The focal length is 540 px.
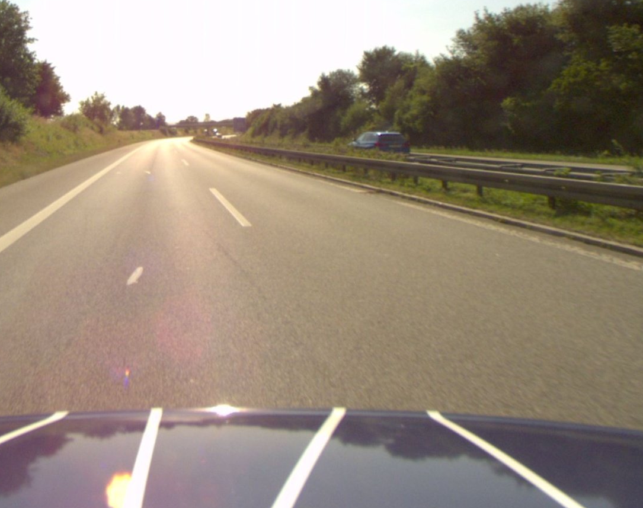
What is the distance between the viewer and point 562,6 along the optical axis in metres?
35.9

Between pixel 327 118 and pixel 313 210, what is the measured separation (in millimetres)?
71706

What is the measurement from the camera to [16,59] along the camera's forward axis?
40.6 meters

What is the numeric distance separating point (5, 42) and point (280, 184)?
39.9 meters

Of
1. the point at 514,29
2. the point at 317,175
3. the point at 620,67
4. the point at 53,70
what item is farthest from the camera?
the point at 53,70

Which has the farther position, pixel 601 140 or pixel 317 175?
pixel 601 140

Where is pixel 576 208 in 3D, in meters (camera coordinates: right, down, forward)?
(3.72, -0.83, 10.03)

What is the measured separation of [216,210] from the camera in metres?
10.9

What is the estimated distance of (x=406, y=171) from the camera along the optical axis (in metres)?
14.4

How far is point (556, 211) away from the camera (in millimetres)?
10414

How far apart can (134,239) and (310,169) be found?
13.7 m

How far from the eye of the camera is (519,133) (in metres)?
37.1

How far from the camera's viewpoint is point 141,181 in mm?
17300

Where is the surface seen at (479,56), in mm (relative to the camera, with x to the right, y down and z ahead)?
(10458, -13806, 40475)

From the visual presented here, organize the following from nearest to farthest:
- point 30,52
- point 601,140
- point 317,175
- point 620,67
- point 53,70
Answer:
1. point 317,175
2. point 620,67
3. point 601,140
4. point 30,52
5. point 53,70

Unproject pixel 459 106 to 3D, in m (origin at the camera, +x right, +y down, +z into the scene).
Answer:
(9.50, -10.92, 42.98)

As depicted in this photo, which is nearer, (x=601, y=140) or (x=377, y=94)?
(x=601, y=140)

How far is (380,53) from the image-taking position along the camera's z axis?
64725 millimetres

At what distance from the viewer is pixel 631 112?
1213 inches

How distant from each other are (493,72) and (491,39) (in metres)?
2.58

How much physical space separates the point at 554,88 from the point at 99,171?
2615cm

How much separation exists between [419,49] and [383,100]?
1109 centimetres
